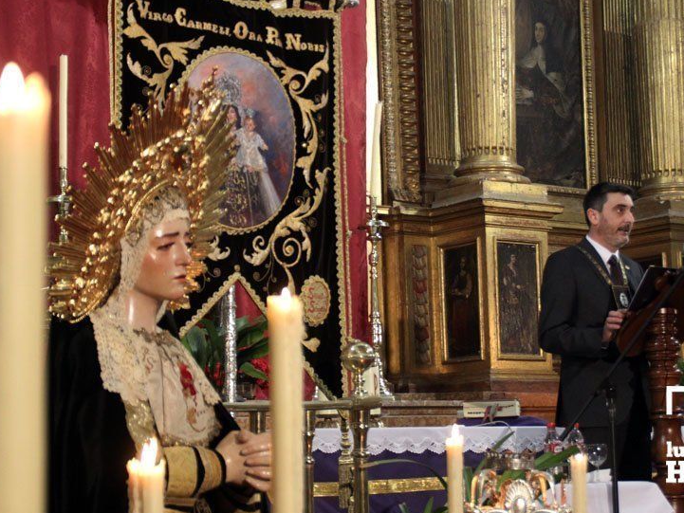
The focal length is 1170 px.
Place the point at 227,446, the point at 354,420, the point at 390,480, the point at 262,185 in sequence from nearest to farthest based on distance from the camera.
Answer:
1. the point at 227,446
2. the point at 354,420
3. the point at 390,480
4. the point at 262,185

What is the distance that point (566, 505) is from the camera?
9.33 ft

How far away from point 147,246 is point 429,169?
5.67 metres

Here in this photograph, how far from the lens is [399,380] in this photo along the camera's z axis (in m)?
8.07

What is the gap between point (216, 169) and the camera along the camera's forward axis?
10.1 ft

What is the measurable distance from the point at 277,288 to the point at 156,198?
13.0ft

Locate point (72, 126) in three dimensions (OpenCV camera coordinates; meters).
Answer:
(-1.45, -0.70, 6.32)

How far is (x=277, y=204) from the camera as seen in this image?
7051 millimetres

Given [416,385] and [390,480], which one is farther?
[416,385]

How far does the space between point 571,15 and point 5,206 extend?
9.26 metres

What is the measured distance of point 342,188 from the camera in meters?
7.24

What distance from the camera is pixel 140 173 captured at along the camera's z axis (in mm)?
2896

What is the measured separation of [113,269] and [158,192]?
23 cm

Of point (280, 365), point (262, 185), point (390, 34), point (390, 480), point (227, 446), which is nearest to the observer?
point (280, 365)

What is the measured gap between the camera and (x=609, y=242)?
17.5 ft

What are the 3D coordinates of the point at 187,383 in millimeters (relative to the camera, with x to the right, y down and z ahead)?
(-385, 317, 2919)

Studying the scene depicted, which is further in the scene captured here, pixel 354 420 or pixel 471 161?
pixel 471 161

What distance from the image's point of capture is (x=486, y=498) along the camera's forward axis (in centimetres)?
286

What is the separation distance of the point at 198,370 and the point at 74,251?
0.44 metres

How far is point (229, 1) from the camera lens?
6881mm

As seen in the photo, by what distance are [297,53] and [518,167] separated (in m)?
1.91

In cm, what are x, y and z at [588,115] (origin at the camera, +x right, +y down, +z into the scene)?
(194, -111, 917)

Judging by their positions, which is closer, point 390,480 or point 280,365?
point 280,365
